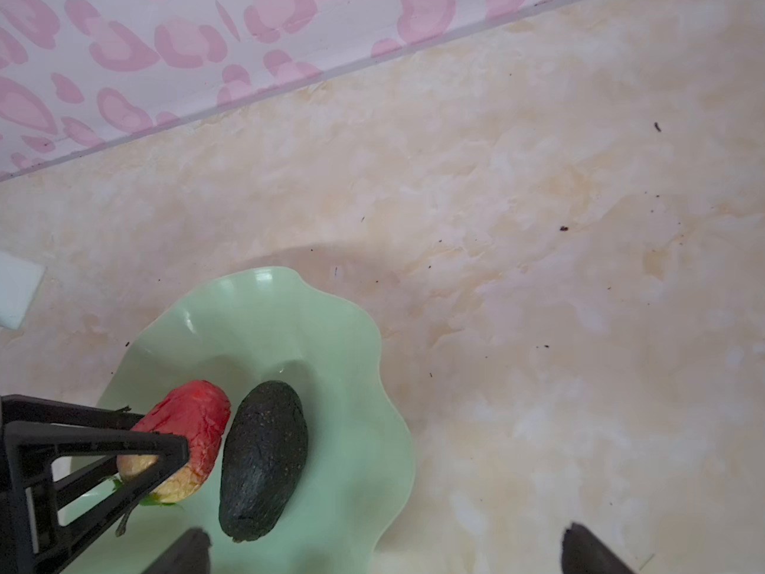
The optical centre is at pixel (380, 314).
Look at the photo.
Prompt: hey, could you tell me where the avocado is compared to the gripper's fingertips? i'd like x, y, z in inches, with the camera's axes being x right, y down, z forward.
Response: (-2.7, 0.7, 5.5)

